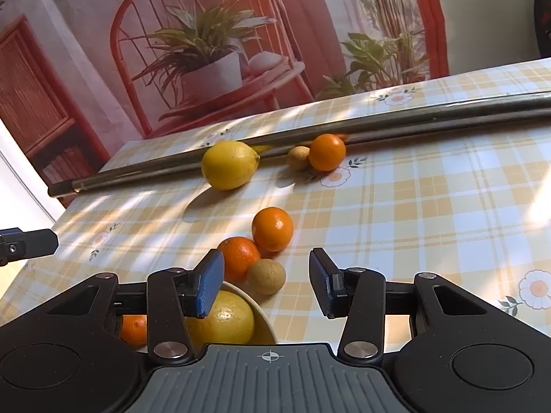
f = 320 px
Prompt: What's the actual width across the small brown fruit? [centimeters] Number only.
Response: 3

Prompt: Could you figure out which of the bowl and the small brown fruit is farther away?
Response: small brown fruit

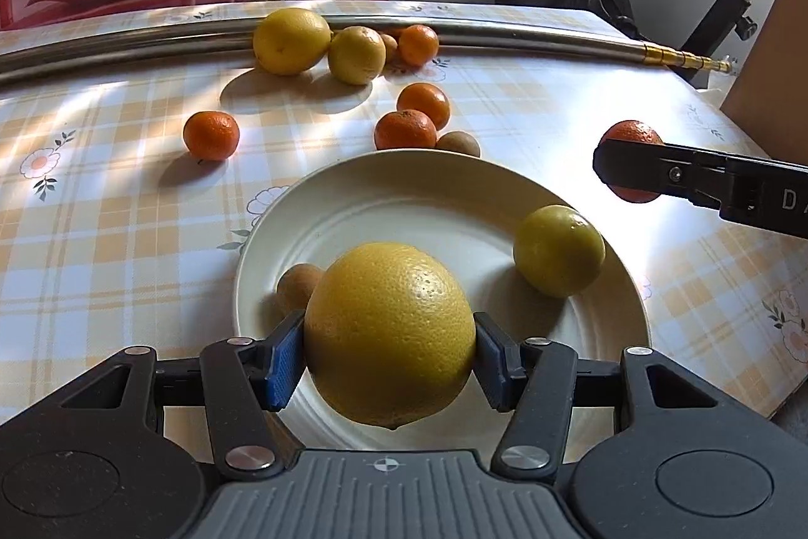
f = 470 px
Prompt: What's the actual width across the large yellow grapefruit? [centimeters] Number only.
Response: 5

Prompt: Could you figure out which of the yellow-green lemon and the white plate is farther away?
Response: white plate

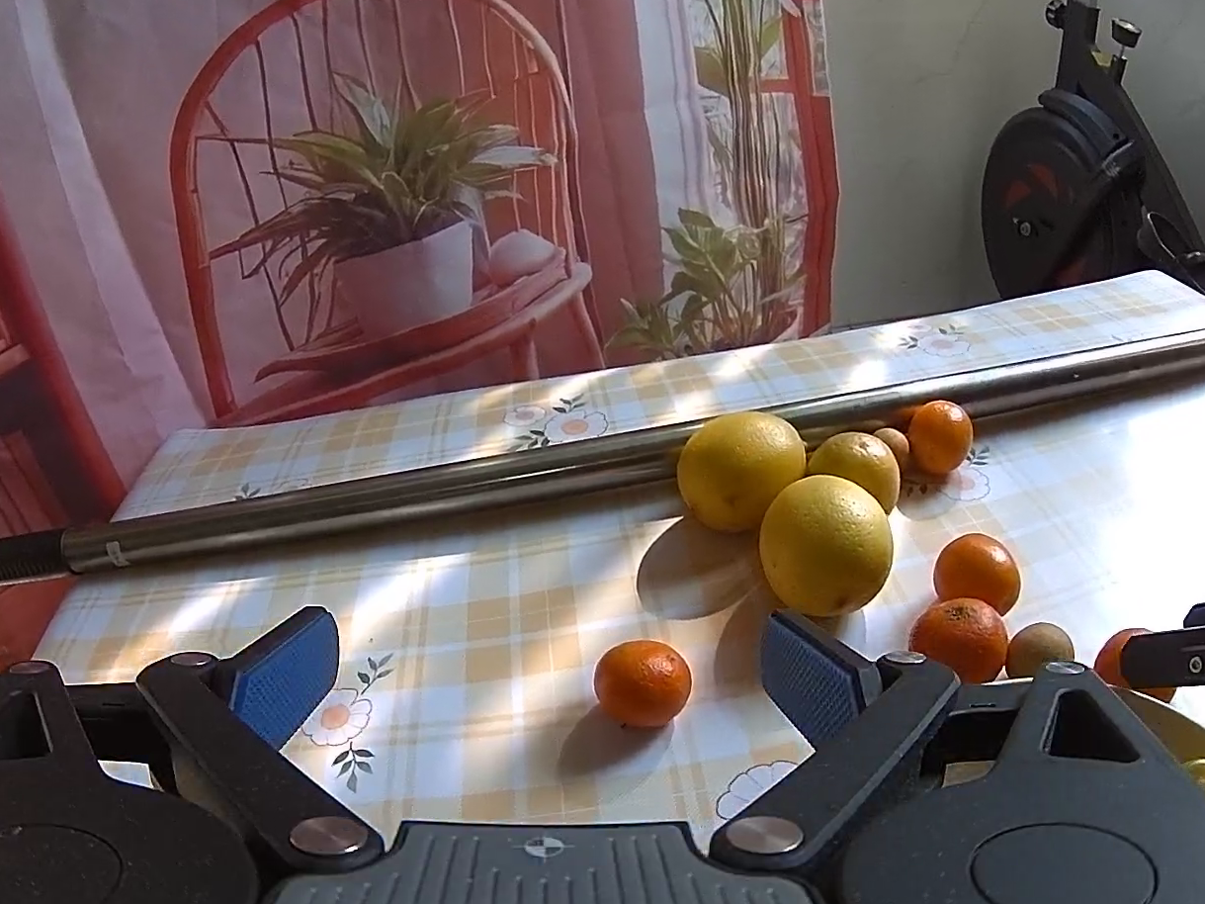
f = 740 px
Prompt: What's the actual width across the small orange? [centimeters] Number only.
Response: 3

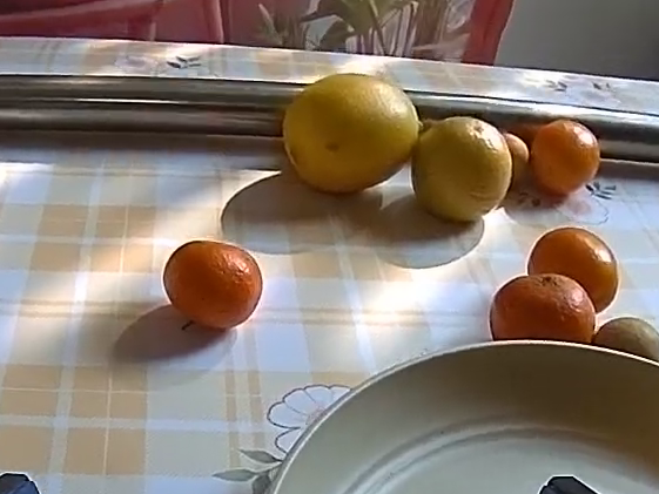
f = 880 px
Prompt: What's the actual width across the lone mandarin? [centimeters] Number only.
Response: 3

